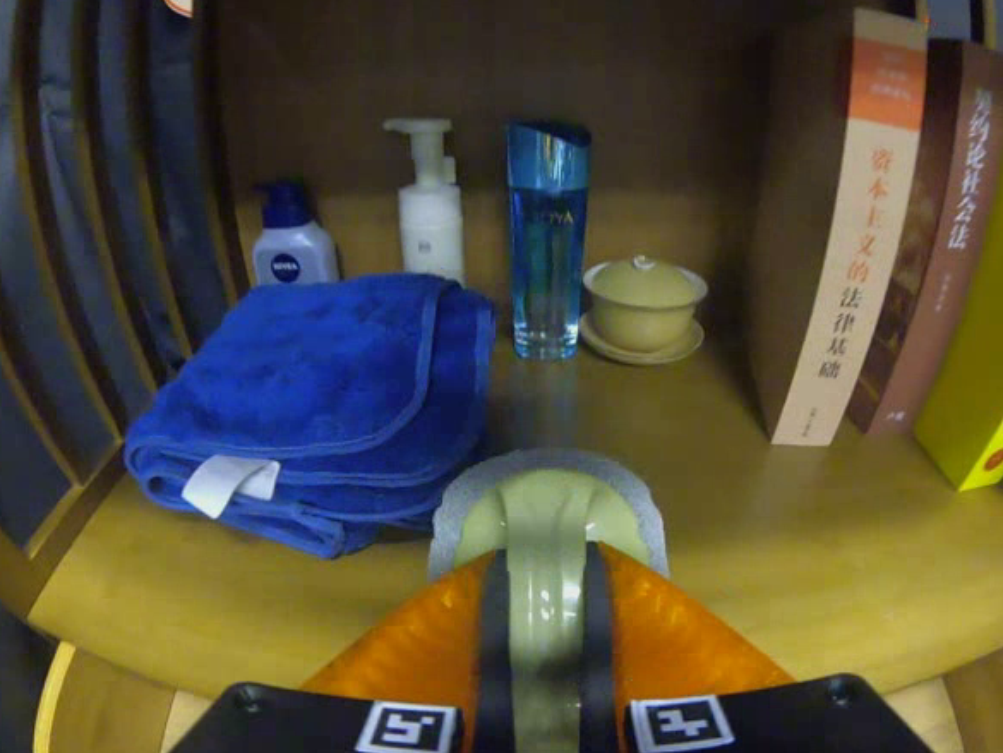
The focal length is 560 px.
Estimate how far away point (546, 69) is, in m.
0.38
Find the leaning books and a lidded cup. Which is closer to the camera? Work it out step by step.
Leaning books: at (935, 242), depth ≈ 25.1 cm
Lidded cup: at (645, 306), depth ≈ 37.2 cm
Comparison: 25.1 < 37.2
Closer: leaning books
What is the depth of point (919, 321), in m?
0.28
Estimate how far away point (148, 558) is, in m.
0.22
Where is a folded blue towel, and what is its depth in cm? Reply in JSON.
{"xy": [326, 405], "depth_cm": 25.5}
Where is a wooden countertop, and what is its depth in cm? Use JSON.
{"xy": [830, 551], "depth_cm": 23.8}
